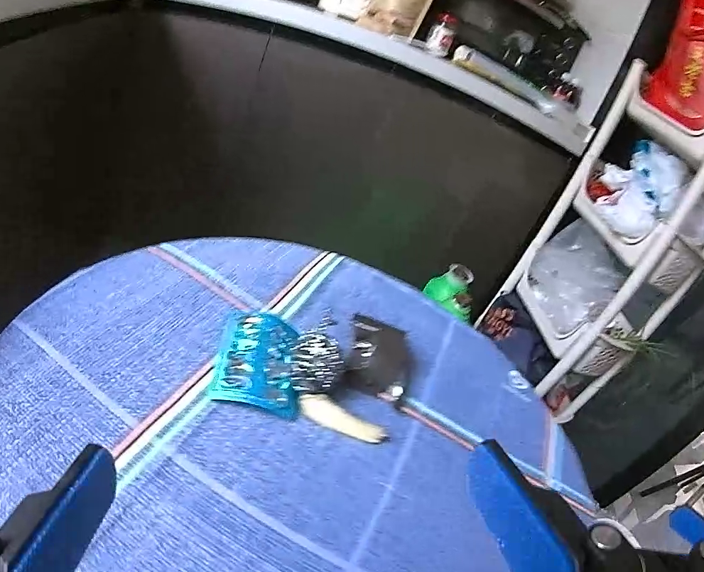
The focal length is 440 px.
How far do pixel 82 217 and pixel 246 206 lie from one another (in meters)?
0.435

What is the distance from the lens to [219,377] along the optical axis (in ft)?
1.022

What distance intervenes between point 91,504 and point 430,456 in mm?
303

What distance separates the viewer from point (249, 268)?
43.1 cm

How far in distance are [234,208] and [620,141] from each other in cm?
102.9

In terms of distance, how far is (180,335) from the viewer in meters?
0.332

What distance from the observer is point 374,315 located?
0.455 meters

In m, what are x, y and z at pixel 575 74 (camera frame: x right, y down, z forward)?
(0.750, -0.695, 1.177)

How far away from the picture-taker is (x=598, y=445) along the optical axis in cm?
97.9

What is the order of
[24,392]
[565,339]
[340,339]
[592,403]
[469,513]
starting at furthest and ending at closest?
1. [592,403]
2. [565,339]
3. [340,339]
4. [469,513]
5. [24,392]

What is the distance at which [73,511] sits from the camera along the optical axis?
0.237ft

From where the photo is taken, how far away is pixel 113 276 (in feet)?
1.145

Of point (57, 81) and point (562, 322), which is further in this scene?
point (562, 322)

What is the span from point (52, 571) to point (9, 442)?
0.213m

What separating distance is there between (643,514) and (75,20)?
7.123 feet

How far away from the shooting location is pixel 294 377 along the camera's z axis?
1.047ft

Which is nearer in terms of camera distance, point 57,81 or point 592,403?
point 57,81

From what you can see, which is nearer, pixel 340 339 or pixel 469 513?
pixel 469 513

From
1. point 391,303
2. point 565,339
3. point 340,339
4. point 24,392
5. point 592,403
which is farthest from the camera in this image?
point 592,403

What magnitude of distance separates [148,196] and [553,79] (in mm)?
1279

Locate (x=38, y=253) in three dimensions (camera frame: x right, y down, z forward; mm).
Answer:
(-563, -72, 644)

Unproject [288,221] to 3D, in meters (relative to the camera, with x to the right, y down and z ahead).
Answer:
(-0.170, -0.178, 1.180)

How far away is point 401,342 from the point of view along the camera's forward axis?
1.292 ft
